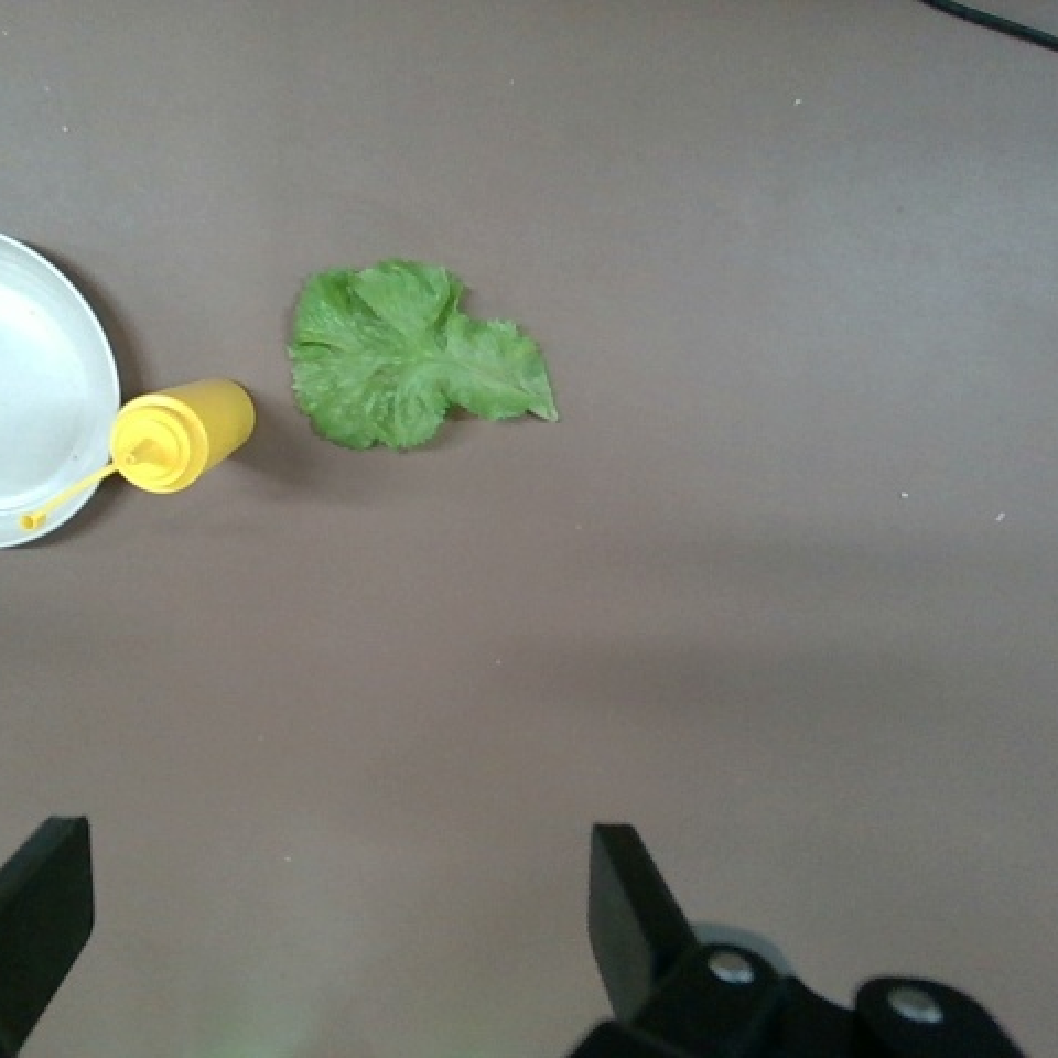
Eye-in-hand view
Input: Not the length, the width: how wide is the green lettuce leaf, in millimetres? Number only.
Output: 141
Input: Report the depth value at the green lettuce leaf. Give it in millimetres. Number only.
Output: 519
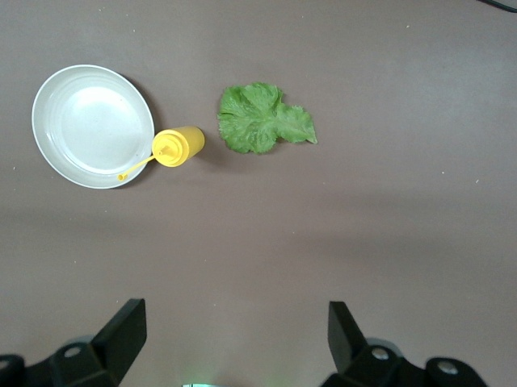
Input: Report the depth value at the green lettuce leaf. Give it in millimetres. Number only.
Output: 510
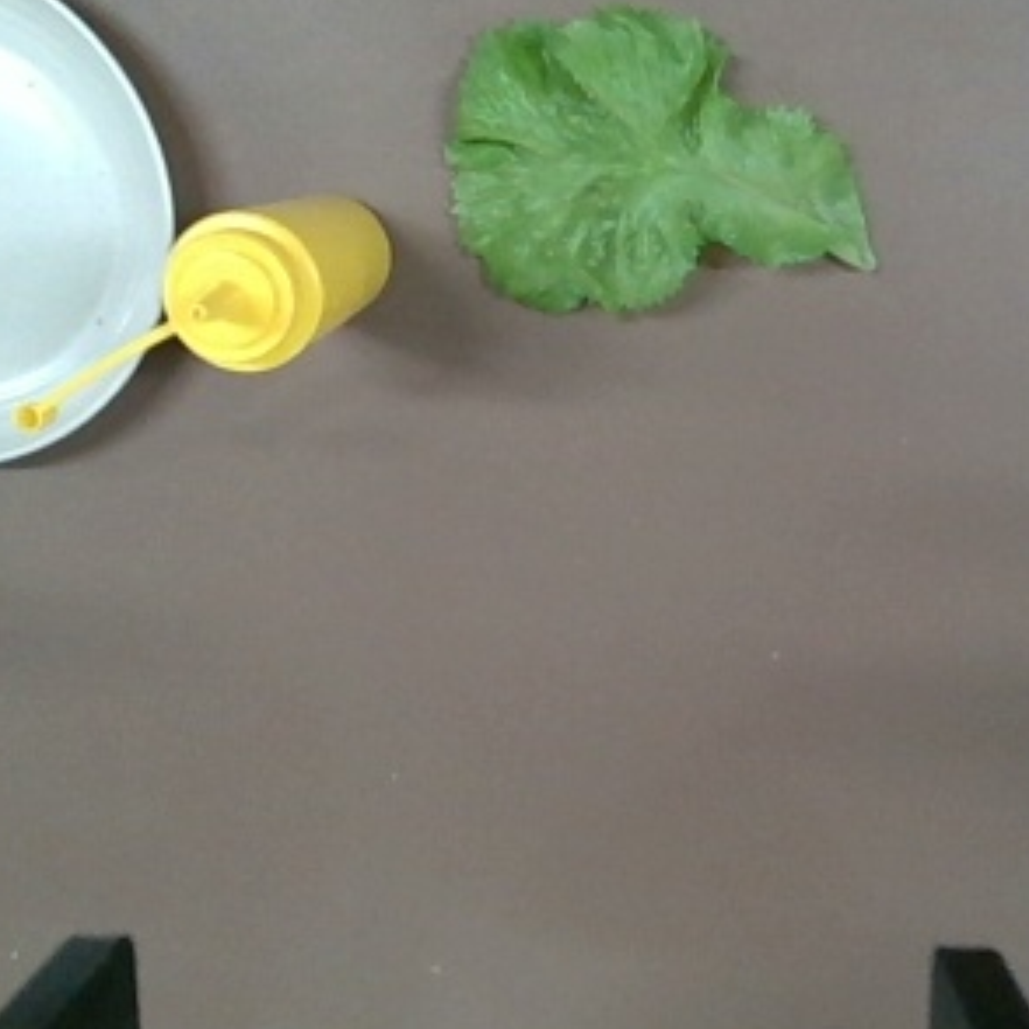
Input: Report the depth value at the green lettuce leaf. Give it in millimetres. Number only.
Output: 515
